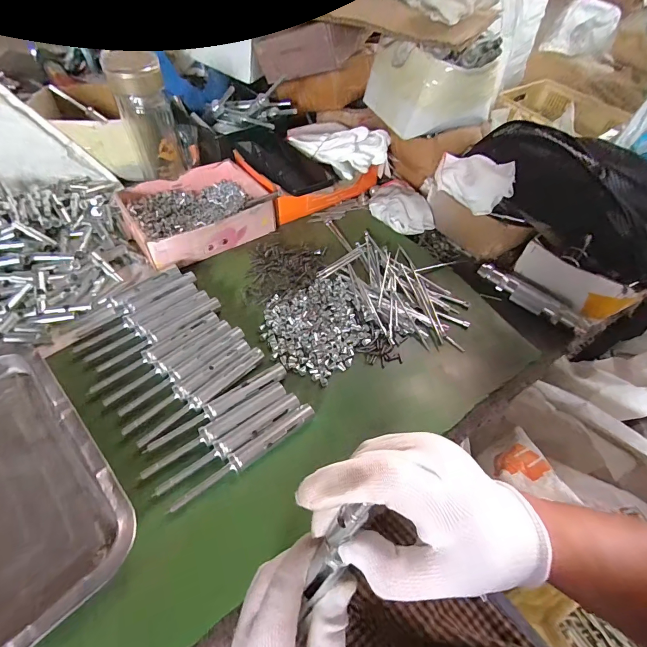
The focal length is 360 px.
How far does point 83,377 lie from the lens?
1.204 feet

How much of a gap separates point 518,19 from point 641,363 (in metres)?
1.20

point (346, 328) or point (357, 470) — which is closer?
point (357, 470)

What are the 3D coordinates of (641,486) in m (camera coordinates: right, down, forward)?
(0.490, 0.251, 0.556)

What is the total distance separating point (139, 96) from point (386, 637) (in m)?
0.69

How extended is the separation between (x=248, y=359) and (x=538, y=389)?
449 mm

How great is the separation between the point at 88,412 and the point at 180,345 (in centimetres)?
10.4

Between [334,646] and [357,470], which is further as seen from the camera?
[334,646]

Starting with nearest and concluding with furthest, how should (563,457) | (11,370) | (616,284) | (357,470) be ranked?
(357,470), (11,370), (616,284), (563,457)

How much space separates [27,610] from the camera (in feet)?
0.87

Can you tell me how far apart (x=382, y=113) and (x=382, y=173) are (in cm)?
8.4

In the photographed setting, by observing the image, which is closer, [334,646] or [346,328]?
[334,646]

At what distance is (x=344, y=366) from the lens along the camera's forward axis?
395 millimetres

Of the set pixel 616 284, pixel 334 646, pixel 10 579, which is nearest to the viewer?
pixel 334 646

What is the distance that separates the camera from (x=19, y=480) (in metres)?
0.32

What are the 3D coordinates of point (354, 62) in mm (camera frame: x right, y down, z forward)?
(47, -391, 541)

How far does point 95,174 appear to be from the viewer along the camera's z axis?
0.56 metres

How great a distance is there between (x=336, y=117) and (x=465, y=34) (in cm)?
24.9

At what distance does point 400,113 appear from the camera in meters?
0.49

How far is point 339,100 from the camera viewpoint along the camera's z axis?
22.23 inches

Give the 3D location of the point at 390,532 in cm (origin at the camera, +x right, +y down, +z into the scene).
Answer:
(3.7, 11.6, 20.0)

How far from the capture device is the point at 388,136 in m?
0.52

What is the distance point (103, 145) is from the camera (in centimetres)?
53.1
